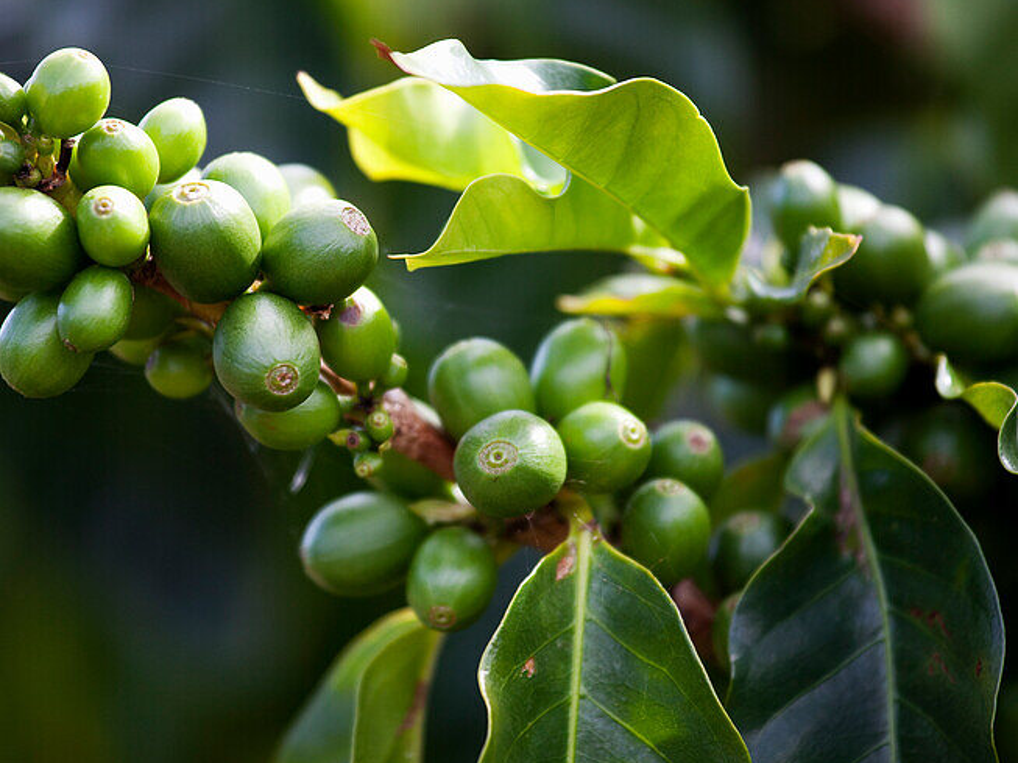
From where the picture was taken, the glossy green leaf at 883,721 is about 0.235 m away.
The real-world distance between the green coffee cherry at 359,543 and the cluster of green coffee berry at 541,473 is approximately 0.028 m.
In the real scene, the point at 558,392 and the glossy green leaf at 883,721 are separated by 0.054 m, point to point.
